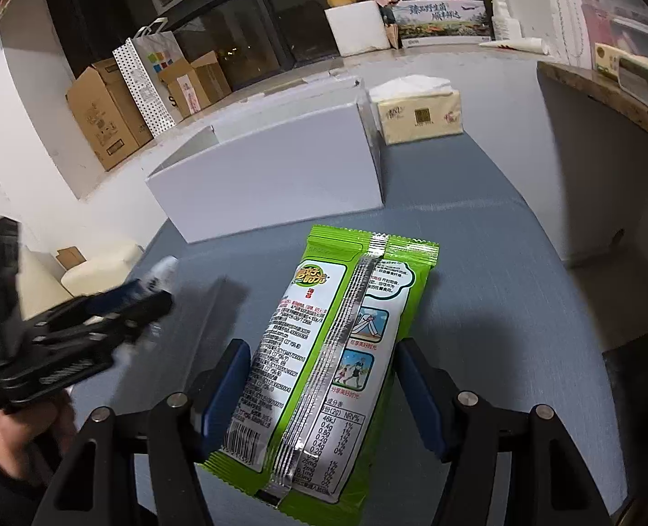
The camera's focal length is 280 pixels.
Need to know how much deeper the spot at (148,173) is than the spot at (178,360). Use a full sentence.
The front-to-back separation from the spot at (178,360) back to the spot at (148,173) is 0.391 m.

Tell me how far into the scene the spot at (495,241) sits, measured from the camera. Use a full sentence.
Looking through the camera, the spot at (495,241) is about 0.218 m away.

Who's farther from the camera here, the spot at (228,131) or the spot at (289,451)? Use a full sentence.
In this photo, of the spot at (228,131) and the spot at (289,451), the more distant one is the spot at (228,131).

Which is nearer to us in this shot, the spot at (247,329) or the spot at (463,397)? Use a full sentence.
Of the spot at (247,329) and the spot at (463,397), the camera is closer to the spot at (463,397).

